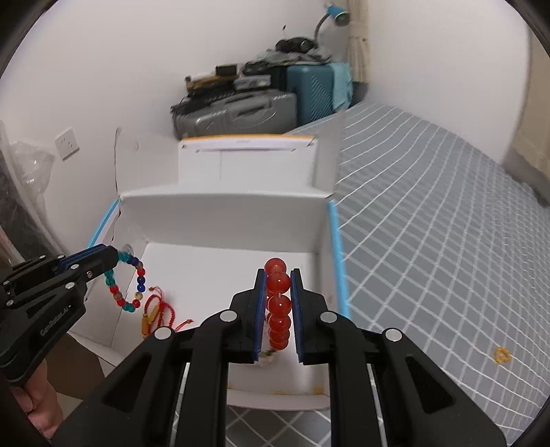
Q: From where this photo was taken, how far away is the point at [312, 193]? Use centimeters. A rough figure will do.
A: 26 cm
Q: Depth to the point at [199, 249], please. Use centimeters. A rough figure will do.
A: 35 cm
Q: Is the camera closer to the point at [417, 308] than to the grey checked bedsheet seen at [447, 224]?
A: Yes
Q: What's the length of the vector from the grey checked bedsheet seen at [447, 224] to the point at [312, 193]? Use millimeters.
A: 404 mm
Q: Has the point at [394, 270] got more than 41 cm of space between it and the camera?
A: No
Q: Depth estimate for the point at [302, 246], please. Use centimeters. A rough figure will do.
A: 33 cm
